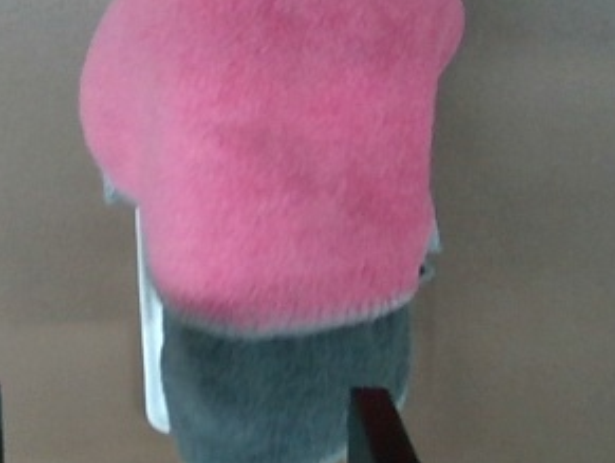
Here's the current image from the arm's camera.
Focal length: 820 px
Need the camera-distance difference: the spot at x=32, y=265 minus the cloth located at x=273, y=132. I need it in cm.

14.5 cm, approximately.

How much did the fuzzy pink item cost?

I can't tell its price from the photo.

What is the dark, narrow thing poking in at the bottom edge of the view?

Probably a gripper finger.

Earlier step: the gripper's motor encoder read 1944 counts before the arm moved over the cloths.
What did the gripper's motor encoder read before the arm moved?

It read 1944 counts.

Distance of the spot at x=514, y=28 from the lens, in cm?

32.0 cm, roughly.

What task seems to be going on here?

Possibly handling or stacking fuzzy cloths.

